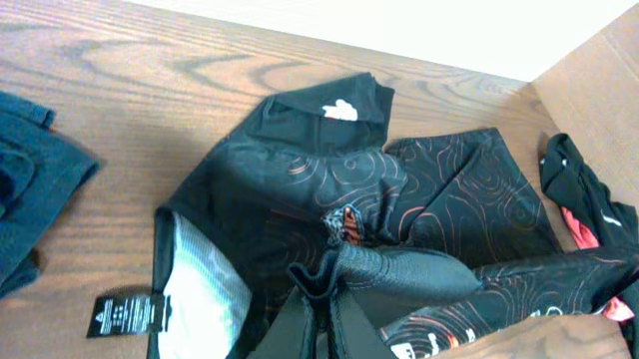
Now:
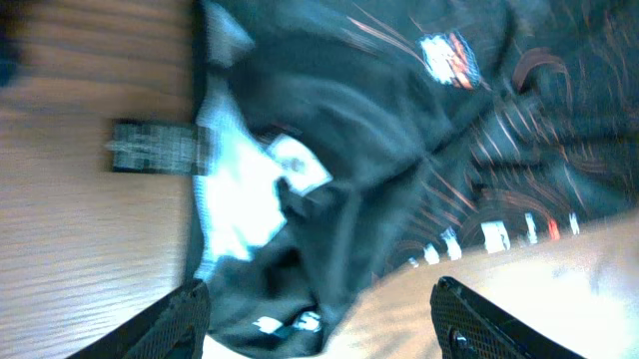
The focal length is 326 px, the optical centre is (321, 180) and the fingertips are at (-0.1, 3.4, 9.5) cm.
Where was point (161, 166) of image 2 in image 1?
[128, 328]
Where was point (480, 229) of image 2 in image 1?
[391, 352]
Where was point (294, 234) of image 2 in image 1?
out of view
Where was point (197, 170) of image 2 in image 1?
[156, 328]
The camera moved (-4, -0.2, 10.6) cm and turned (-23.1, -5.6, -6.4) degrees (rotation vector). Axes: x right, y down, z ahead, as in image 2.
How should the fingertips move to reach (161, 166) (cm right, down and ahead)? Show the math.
In image 1: (128, 328)
Lens distortion: small, but there's too little parallax to triangulate reliably
Depth: about 18.4 cm
Right of the camera = (x - centre x) * depth / focal length = (161 - 321) * 18.4 / 326 = -9.0 cm
Down from the camera = (y - centre y) * depth / focal length = (166 - 180) * 18.4 / 326 = -0.8 cm
From the fingertips = (right, down, depth) - fingertips = (-9.0, -0.8, 18.4) - (-0.1, 3.4, 9.5) = (-8.9, -4.2, 8.9) cm
If I closed now, would that point be between the fingertips? no
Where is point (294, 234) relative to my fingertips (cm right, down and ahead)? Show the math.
In image 1: out of view, so can't triangulate
Depth: about 21.0 cm
Right of the camera = (x - centre x) * depth / focal length = (294 - 321) * 21.0 / 326 = -1.7 cm
Down from the camera = (y - centre y) * depth / focal length = (234 - 180) * 21.0 / 326 = 3.5 cm
From the fingertips = (right, down, depth) - fingertips = (-1.7, 3.5, 21.0) - (-0.1, 3.4, 9.5) = (-1.6, 0.1, 11.5) cm
If I closed now, would that point be between the fingertips? no
